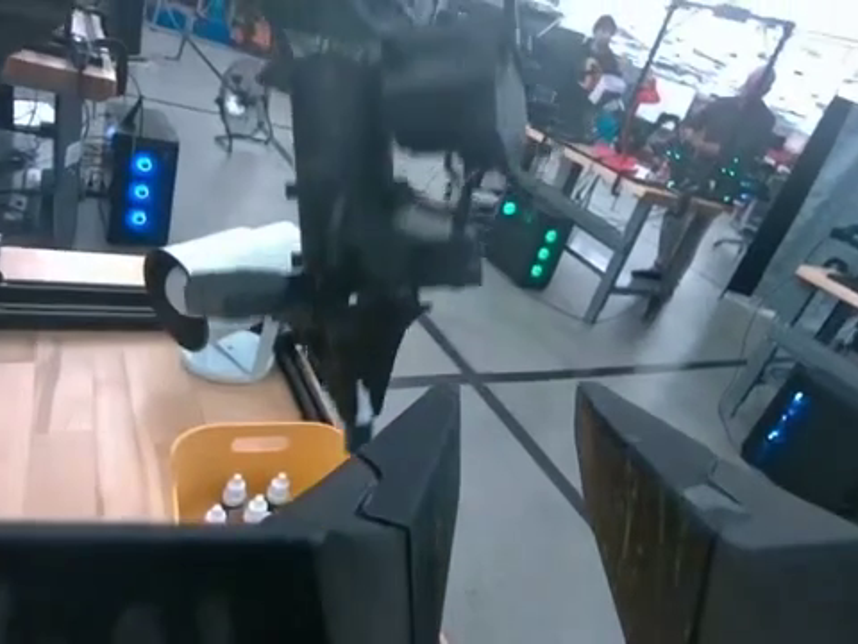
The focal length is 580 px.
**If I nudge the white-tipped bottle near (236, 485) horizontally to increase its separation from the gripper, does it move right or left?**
Left

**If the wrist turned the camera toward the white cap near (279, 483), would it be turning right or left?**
Left

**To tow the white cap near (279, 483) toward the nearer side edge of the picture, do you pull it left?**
Yes

